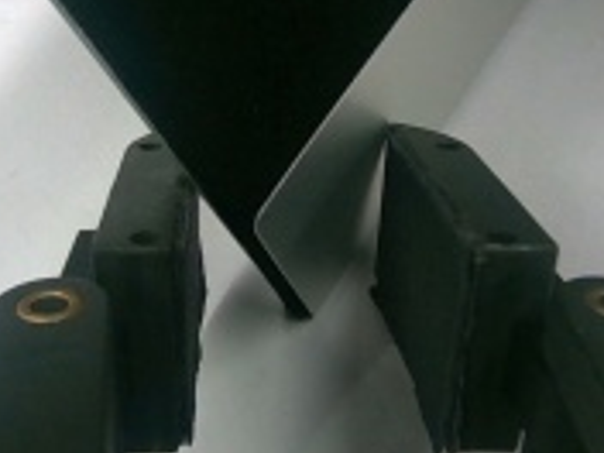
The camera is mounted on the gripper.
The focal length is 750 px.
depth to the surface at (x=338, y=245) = 0.102 m
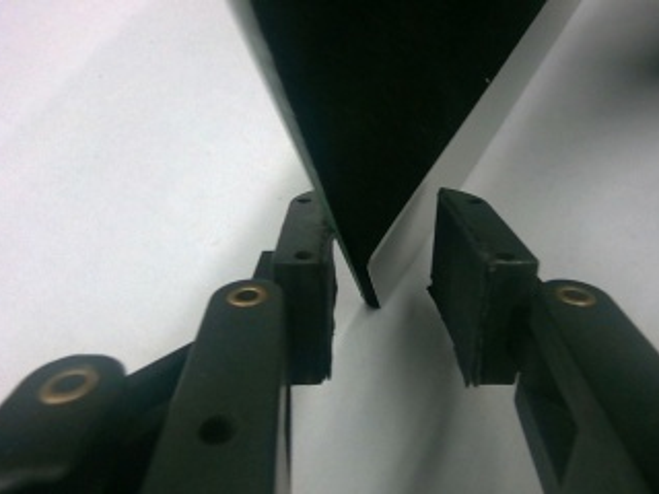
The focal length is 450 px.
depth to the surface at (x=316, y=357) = 0.083 m
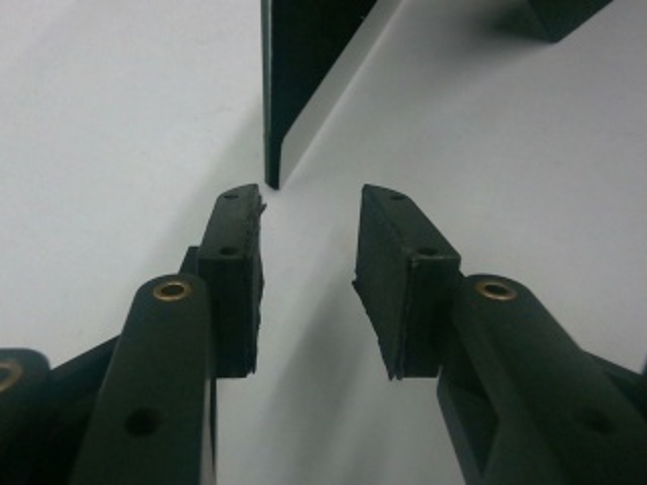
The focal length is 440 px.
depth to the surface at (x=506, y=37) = 0.177 m
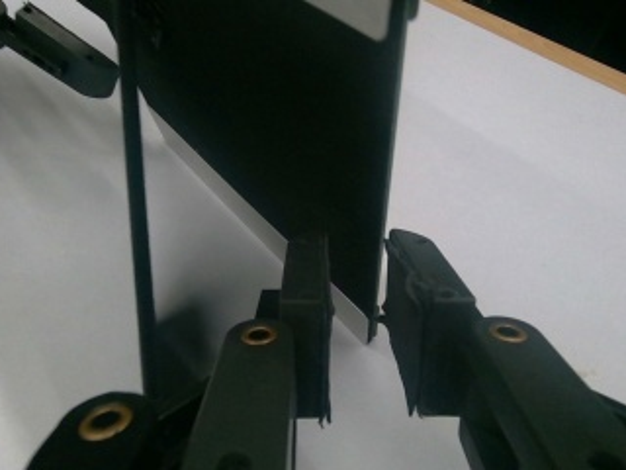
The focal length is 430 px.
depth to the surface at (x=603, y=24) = 1.268 m
